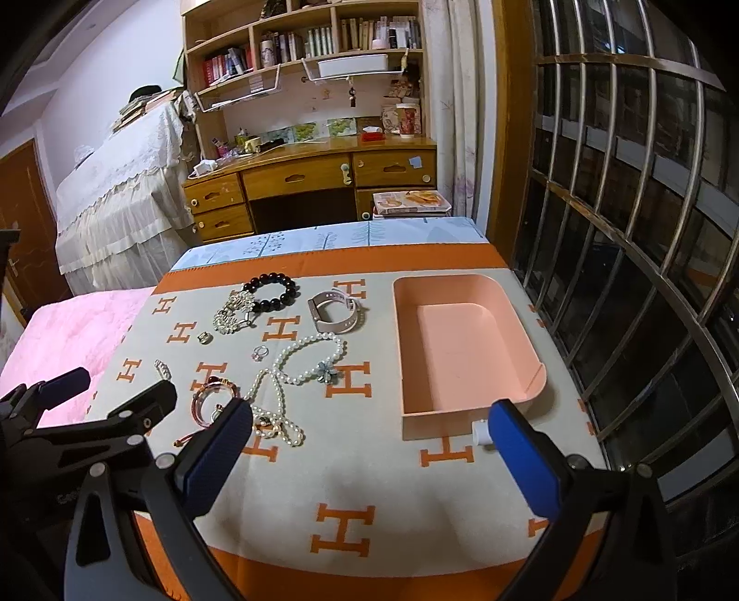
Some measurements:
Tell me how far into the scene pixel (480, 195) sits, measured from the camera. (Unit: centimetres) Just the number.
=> 101.7
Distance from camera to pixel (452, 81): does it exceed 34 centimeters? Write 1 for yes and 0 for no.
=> 1
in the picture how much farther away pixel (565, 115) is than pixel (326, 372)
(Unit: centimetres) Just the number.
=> 17.7
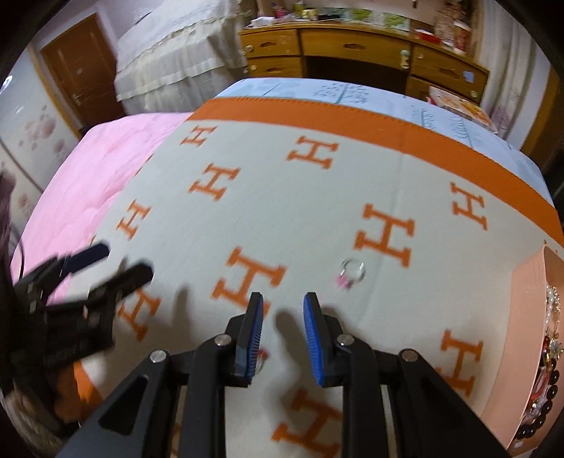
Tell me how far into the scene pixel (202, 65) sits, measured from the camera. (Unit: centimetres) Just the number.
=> 85.9
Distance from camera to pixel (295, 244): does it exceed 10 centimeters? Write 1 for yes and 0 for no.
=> 1
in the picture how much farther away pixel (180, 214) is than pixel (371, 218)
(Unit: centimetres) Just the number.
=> 3.5
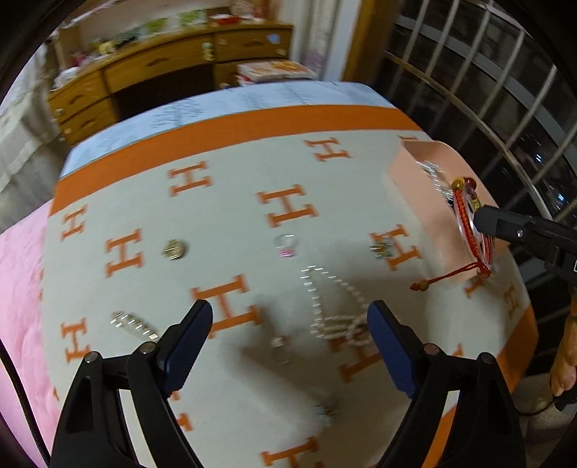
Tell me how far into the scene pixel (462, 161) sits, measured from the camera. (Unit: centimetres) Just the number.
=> 23.7
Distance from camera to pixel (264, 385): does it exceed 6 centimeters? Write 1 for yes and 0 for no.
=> 1
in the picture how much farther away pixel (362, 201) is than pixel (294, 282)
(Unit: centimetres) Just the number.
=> 4.8
